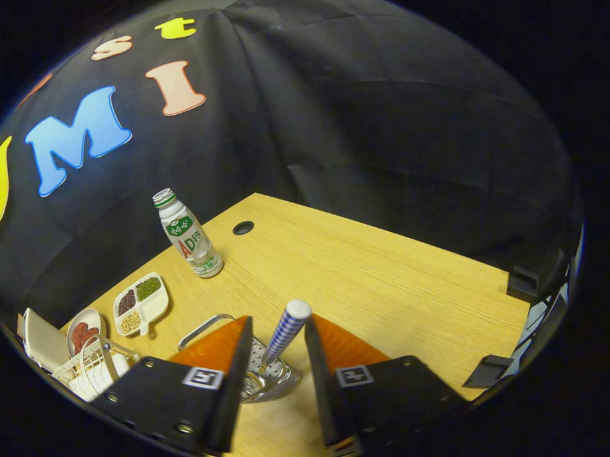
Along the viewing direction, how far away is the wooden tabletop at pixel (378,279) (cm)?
29.6 centimeters
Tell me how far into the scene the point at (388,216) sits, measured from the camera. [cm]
69.4 centimeters
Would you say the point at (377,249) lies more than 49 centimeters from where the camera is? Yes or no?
no
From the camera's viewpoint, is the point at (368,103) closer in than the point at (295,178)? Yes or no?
yes
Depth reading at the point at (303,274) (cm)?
34.3 centimeters
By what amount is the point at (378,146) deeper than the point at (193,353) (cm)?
49.2 centimeters
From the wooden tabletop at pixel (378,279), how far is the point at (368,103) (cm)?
55.1 centimeters
